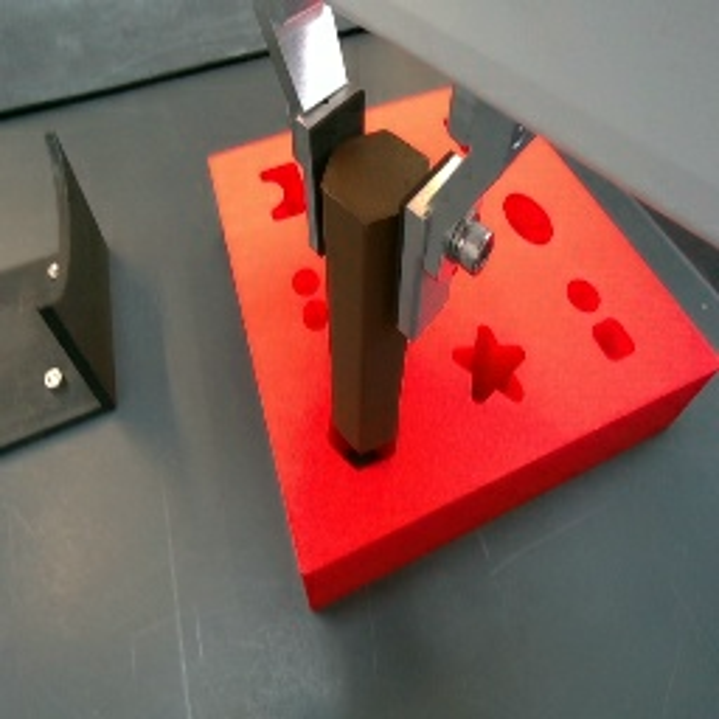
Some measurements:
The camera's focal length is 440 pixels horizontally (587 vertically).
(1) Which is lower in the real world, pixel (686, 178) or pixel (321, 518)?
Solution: pixel (321, 518)
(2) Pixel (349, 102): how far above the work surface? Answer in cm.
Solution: 16.1
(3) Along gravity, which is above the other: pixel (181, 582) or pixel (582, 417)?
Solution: pixel (582, 417)
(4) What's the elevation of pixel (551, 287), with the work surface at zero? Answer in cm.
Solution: 4.9
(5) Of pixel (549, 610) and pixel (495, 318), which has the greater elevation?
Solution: pixel (495, 318)
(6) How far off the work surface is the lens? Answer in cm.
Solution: 23.3
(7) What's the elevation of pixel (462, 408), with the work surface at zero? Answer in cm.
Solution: 4.9
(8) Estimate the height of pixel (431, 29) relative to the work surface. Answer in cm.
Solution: 19.7
